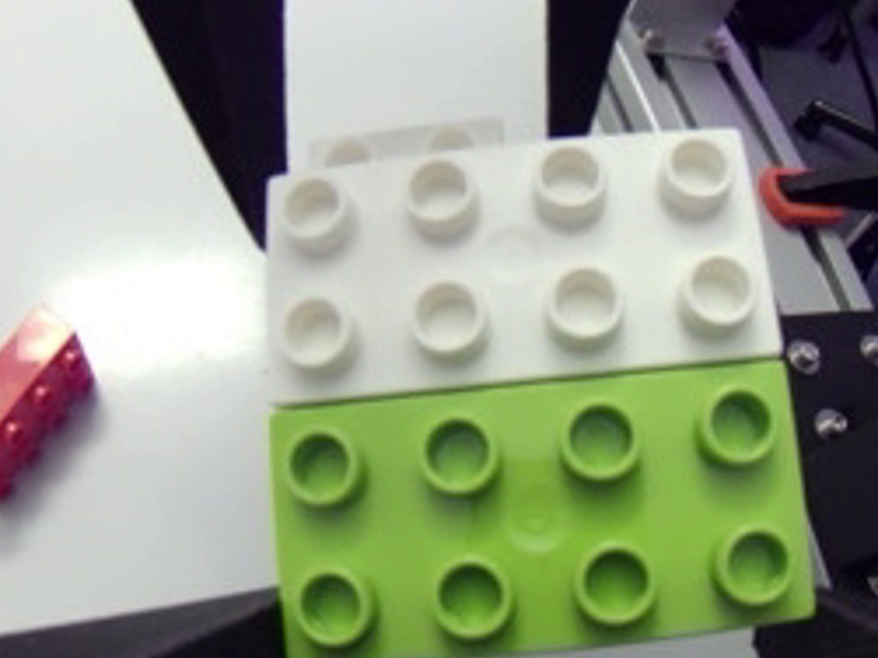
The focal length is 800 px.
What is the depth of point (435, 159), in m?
0.106
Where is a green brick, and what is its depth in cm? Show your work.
Pixel: (543, 516)
Edge pixels: (278, 544), (800, 489)
Size in the image = √((800 - 278)² + (544 - 489)²) = 525 px
Real size ≈ 6.7 cm
Distance from the camera = focal length × real size / size in the image = 800 × 6.7 / 525 = 10.2 cm
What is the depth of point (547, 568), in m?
0.096
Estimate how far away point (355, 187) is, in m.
0.107
